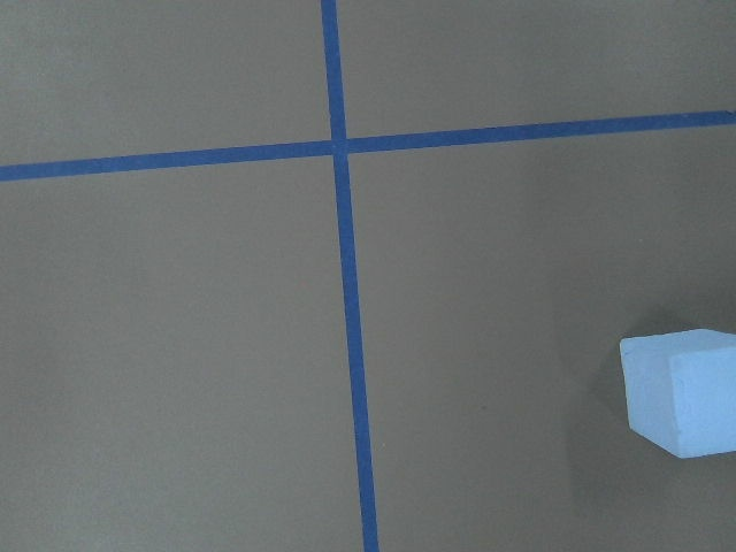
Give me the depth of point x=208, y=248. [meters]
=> 0.365 m
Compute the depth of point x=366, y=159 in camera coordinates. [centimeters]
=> 36.5 cm
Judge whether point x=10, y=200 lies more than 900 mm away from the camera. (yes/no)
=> No
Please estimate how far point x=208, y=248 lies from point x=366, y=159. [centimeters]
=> 12.4 cm
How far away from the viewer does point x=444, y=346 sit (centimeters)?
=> 36.8 cm
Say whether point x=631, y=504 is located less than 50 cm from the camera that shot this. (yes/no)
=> Yes
